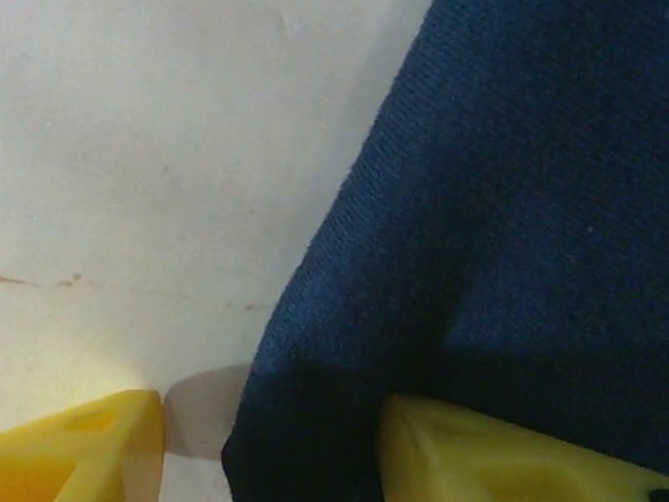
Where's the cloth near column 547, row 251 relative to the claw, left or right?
Relative to the gripper, the cloth near column 547, row 251 is on the right.
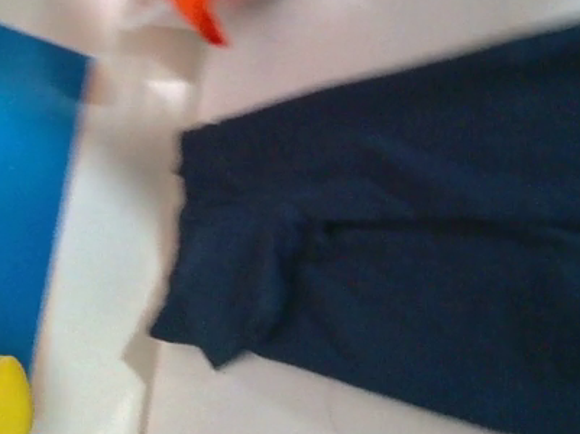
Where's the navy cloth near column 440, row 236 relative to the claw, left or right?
Relative to the gripper, the navy cloth near column 440, row 236 is on the right.
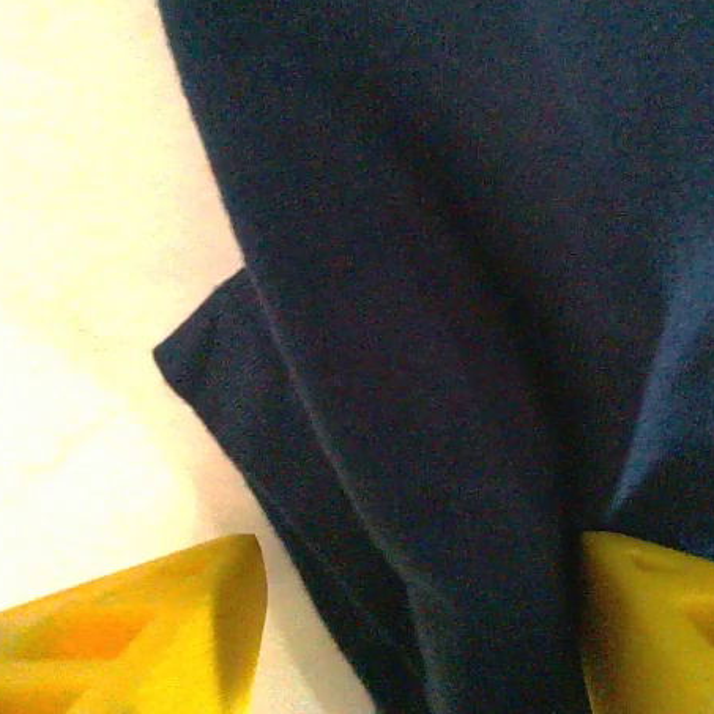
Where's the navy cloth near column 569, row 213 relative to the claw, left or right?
Relative to the gripper, the navy cloth near column 569, row 213 is on the right.
